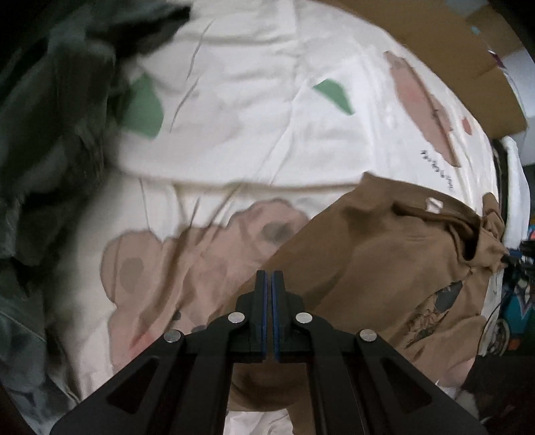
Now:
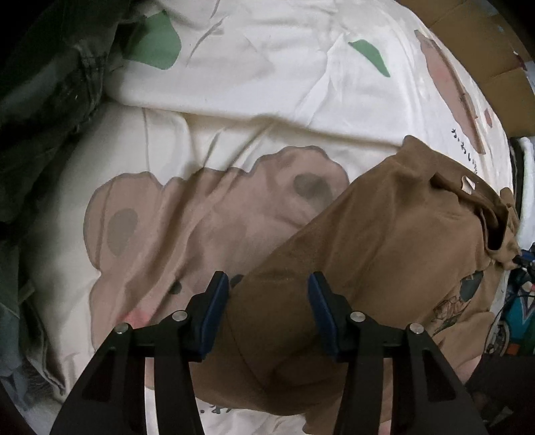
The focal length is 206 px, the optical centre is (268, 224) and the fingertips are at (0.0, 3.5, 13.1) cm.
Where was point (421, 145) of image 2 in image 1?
[377, 179]
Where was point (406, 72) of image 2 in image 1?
[371, 105]
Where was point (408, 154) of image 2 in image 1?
[364, 190]
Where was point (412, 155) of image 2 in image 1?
[367, 190]
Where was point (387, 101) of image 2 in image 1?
[349, 141]
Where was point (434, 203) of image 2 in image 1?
[396, 229]
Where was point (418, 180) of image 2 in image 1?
[374, 212]
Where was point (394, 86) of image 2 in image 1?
[357, 124]
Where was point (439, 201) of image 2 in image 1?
[401, 226]
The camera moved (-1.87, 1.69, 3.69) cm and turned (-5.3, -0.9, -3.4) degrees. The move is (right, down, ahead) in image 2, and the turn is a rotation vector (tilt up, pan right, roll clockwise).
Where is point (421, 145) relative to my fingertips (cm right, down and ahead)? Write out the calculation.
Match in image 1: (377, 179)
Lens distortion: too large to triangulate
Depth ≈ 13.9 cm
Right of the camera ≈ 13.9 cm
Down from the camera ≈ -7.2 cm
Offset = (right, down, depth) − fingertips = (13.9, -7.2, 13.9) − (0.0, 3.5, 13.1) = (13.9, -10.7, 0.8) cm
Is that point where the fingertips would close? no
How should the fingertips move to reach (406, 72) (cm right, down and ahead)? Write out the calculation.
Match in image 1: (371, 105)
Lens distortion: too large to triangulate
Depth ≈ 14.9 cm
Right of the camera ≈ 16.2 cm
Down from the camera ≈ -17.7 cm
Offset = (right, down, depth) − fingertips = (16.2, -17.7, 14.9) − (0.0, 3.5, 13.1) = (16.2, -21.2, 1.8) cm
Is that point where the fingertips would close? no
